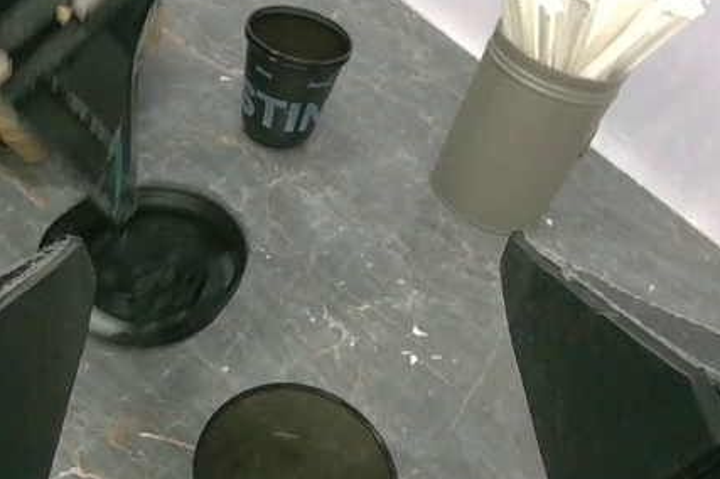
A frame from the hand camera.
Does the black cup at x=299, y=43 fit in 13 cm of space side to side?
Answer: Yep
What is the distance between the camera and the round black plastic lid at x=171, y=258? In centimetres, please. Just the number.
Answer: 33.8
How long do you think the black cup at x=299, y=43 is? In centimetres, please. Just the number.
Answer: 11.7
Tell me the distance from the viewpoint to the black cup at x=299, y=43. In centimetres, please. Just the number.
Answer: 61.8
